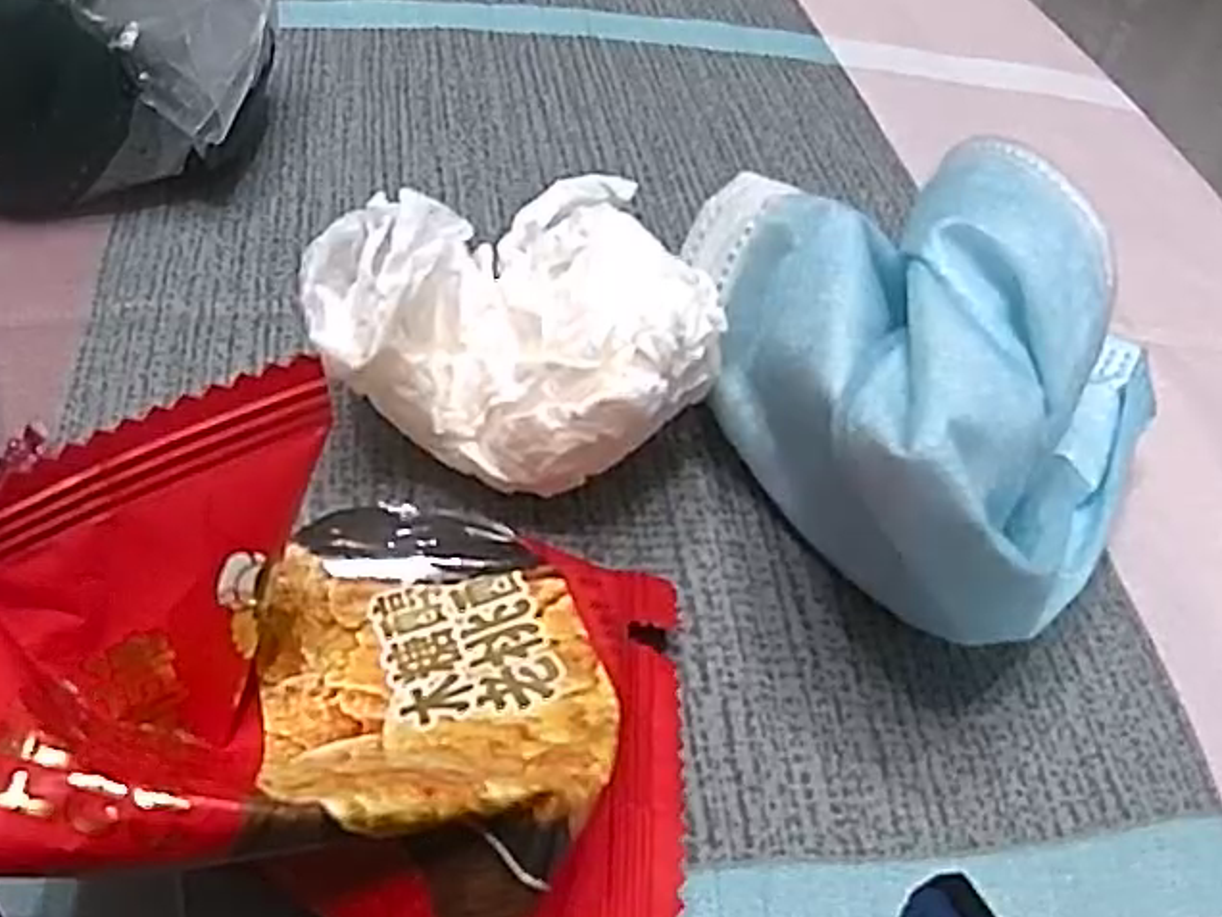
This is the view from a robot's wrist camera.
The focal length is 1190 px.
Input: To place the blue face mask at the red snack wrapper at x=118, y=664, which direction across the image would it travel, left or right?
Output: Left
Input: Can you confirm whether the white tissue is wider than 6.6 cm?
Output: Nope
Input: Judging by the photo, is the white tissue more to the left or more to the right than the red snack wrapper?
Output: Right
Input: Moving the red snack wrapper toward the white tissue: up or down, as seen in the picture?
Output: Up
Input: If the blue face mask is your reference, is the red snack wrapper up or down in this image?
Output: Down
